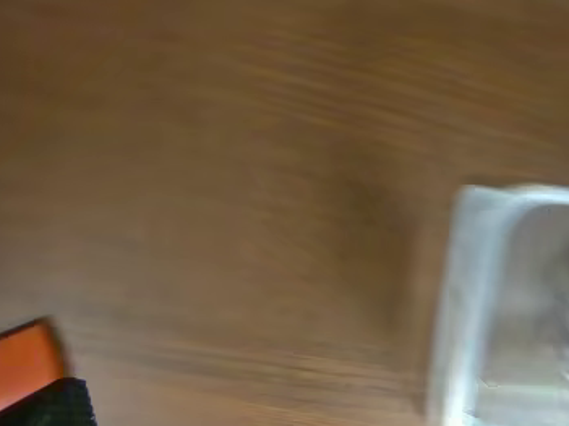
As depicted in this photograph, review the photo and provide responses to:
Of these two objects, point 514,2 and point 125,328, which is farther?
point 125,328

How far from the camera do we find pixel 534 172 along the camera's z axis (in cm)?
29.7

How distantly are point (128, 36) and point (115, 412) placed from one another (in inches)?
8.97

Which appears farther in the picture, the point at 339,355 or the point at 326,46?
the point at 339,355

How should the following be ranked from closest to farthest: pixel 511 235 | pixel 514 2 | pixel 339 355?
pixel 514 2 < pixel 511 235 < pixel 339 355

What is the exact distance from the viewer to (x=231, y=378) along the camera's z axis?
334 millimetres

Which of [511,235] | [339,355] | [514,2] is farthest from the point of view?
[339,355]

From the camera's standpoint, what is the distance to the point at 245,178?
1.023 ft

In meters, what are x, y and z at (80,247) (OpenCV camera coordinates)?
(-0.119, 0.020, 0.327)

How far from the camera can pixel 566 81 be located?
287 millimetres

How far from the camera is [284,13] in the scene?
29.4cm

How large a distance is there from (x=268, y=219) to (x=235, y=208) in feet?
0.066

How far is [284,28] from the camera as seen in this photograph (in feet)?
0.971

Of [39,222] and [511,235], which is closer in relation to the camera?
[511,235]

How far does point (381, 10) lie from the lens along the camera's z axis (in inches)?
11.41

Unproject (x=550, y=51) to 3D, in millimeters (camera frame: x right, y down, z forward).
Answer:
(152, -93, 285)

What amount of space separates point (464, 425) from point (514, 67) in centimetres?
22.5

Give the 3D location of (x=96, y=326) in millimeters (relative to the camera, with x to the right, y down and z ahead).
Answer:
(-113, 69, 334)

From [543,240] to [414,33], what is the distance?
0.146 meters

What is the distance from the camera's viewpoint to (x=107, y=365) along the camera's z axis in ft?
1.110

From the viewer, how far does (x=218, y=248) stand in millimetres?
320

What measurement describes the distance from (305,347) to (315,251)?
6.1 cm

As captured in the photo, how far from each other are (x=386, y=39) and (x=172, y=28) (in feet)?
0.391
